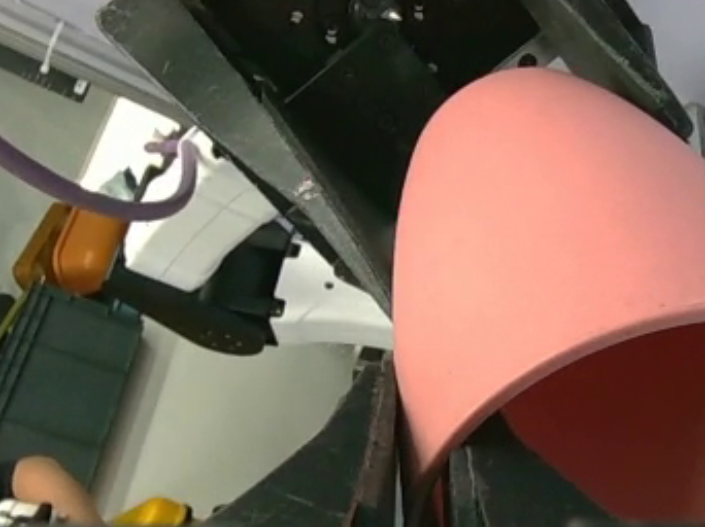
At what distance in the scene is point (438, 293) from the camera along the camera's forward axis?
0.122m

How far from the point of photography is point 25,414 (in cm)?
243.8

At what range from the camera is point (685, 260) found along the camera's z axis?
0.102 meters

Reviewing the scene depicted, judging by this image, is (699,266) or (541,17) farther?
(541,17)

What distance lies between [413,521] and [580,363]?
7.4 centimetres

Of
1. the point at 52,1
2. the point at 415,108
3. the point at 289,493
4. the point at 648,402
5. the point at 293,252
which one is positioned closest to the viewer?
the point at 289,493

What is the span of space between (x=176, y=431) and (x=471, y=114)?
8.262 ft

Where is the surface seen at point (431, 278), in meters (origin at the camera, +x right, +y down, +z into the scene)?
(0.013, 0.002, 0.126)

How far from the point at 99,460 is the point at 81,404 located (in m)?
0.174

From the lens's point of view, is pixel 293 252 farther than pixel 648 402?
Yes

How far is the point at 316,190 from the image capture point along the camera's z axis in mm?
198

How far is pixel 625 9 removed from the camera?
23.9 cm

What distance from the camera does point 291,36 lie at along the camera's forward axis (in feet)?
0.792

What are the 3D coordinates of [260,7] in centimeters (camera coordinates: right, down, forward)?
(-2.6, -7.4, 23.8)

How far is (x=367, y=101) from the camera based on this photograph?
0.239m

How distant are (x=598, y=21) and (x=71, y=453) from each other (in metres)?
2.493

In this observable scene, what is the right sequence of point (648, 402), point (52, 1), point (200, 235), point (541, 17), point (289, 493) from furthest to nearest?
point (52, 1) > point (200, 235) > point (541, 17) > point (648, 402) > point (289, 493)

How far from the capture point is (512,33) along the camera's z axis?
24.1 cm

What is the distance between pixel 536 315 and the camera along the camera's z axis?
0.333 feet

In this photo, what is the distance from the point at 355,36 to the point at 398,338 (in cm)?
13.5

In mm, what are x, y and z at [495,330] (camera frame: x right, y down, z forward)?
(19, 9, 104)

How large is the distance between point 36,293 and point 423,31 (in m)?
2.570

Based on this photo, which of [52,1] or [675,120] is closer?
[675,120]
